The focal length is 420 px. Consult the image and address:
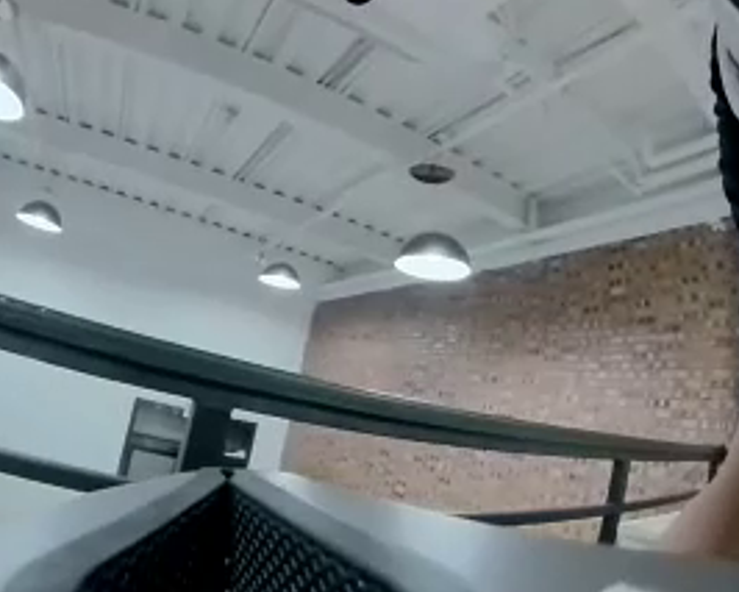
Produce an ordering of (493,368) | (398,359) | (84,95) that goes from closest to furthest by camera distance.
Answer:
(84,95) < (493,368) < (398,359)

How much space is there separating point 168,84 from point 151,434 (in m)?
4.584

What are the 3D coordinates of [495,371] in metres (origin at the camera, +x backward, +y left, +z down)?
(-3.836, -1.117, 0.649)

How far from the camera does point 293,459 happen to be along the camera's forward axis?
19.200 ft

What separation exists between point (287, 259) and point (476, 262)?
2964 mm

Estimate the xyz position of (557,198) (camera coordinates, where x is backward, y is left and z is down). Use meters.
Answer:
(-3.832, -1.700, -0.835)

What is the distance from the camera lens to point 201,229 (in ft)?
18.169

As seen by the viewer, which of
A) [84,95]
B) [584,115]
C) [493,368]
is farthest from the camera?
[493,368]

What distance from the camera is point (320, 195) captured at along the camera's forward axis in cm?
448.0

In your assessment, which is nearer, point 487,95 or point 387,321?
point 487,95

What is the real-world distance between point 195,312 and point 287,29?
413.2 centimetres

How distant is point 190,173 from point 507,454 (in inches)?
153.56

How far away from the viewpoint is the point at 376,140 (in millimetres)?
2919

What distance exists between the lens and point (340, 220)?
5011 mm

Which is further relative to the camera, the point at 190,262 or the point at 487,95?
the point at 190,262

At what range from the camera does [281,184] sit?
169.21 inches

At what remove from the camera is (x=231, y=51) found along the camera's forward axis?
232.2 cm

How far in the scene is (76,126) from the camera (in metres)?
3.221

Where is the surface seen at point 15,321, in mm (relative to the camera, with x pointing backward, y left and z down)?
(-424, 462, 40)

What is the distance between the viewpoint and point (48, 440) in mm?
3974

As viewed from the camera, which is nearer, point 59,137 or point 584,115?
point 584,115

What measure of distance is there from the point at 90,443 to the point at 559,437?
17.358ft

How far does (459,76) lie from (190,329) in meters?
4.473
